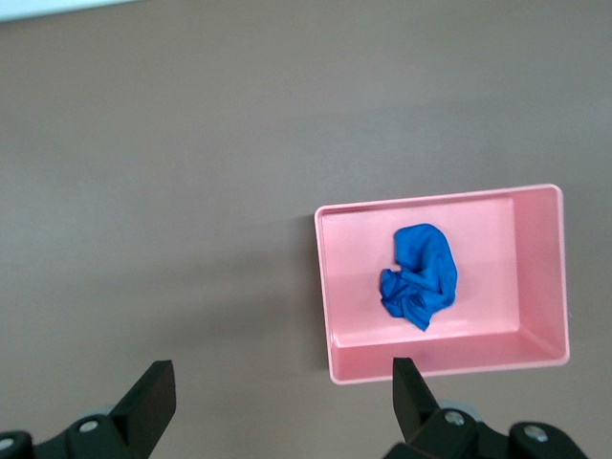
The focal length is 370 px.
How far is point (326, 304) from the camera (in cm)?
52.1
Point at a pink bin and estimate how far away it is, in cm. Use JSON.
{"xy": [504, 322], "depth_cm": 59.1}
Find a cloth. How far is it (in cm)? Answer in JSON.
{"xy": [417, 291], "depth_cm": 54.7}
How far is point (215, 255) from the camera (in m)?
0.59
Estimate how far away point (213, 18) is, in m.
0.56
